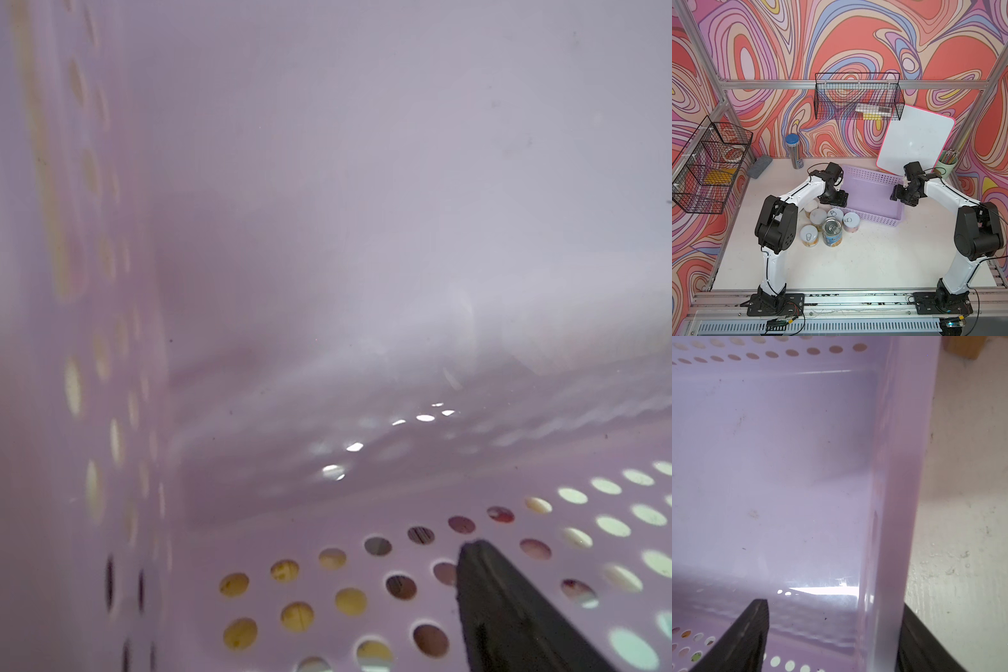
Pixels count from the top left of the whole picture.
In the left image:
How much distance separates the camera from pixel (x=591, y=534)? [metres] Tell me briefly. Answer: Pixel (x=591, y=534) has a depth from the camera of 0.136 metres.
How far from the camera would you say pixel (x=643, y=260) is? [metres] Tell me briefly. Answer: The z-distance from the camera to pixel (x=643, y=260) is 0.171 metres.
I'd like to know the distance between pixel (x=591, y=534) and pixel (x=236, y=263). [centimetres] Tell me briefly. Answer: In the real scene, pixel (x=591, y=534) and pixel (x=236, y=263) are separated by 13.0 centimetres, point to point.
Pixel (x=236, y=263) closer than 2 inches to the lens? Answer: nope
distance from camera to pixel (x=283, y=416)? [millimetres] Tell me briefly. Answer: From the viewpoint of this photo, pixel (x=283, y=416) is 147 millimetres away.
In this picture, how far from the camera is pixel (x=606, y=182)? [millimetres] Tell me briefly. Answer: Pixel (x=606, y=182) lies at roughly 159 millimetres from the camera.
